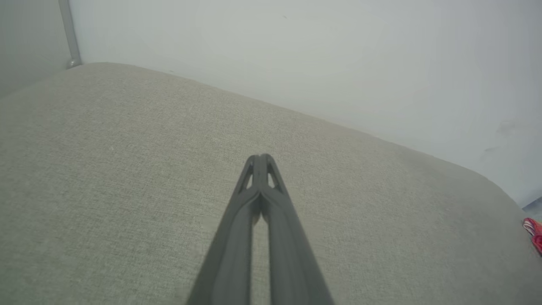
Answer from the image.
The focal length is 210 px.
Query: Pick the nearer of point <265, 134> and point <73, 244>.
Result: The nearer one is point <73, 244>.
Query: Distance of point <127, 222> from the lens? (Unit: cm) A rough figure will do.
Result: Estimated at 19 cm.
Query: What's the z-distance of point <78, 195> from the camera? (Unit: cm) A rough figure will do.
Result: 19 cm from the camera.
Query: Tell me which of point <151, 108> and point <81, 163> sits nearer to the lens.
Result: Pretty sure it's point <81, 163>.
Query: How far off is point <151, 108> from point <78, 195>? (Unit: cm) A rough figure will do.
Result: Straight line: 17 cm.
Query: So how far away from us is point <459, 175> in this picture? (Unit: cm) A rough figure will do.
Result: Depth: 49 cm.
